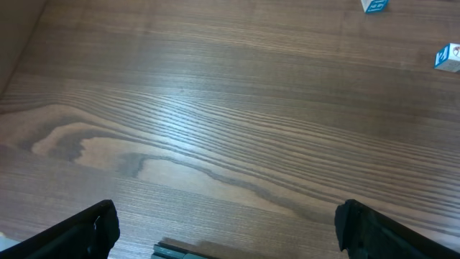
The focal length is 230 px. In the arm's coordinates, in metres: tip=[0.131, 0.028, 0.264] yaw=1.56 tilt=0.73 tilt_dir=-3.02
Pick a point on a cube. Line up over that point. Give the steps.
Cube: at (448, 56)
Where the gripper would land: (251, 198)
Gap right in the picture ≈ 0.301 m
Gap up in the picture ≈ 0.208 m
Picture right, in the arm's axes = (cos(yaw), sin(yaw)) = (cos(1.56), sin(1.56)) = (0.011, 1.000)
Picture up, in the arm's axes = (-sin(yaw), cos(yaw)) = (-1.000, 0.011)
Move = gap right * picture right + gap up * picture up = 0.301 * (0.011, 1.000) + 0.208 * (-1.000, 0.011) = (-0.205, 0.303) m
Target = tip + move = (0.131, 0.028) + (-0.205, 0.303) = (-0.074, 0.331) m
Length of the move = sqrt((-0.205)^2 + 0.303^2) = 0.366 m
Lined up to begin with (within 0.02 m)? 0.366 >= 0.02, so no
